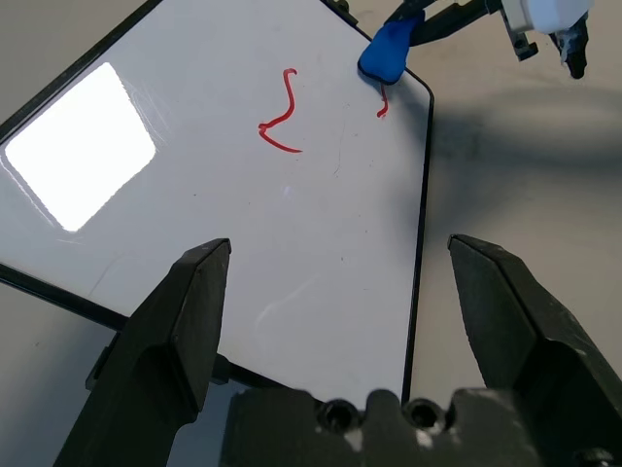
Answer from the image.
[request] Work out how far point (33, 121) is from the camera's viewpoint. [cm]
[reply] Approx. 8.0 centimetres.
[request] Along the viewing direction, how far away is point (137, 59), in cm?
[reply] Approx. 10.1 centimetres.
[request] How far does the camera sit from point (148, 147), in cm?
[reply] Approx. 9.3 centimetres.
[request] What's the distance to point (280, 123) from the camera position, in cm?
[reply] Approx. 12.6 centimetres.
